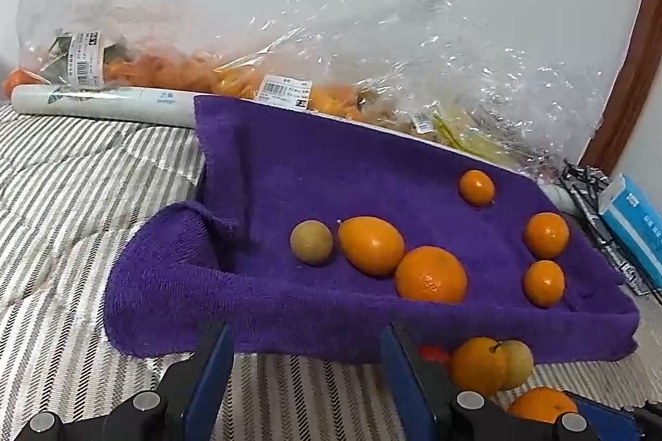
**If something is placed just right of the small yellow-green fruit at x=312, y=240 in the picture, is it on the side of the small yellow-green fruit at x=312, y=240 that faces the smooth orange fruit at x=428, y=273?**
yes

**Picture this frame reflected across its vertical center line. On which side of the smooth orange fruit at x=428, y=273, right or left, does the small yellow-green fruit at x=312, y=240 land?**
right

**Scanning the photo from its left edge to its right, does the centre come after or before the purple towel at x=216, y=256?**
after

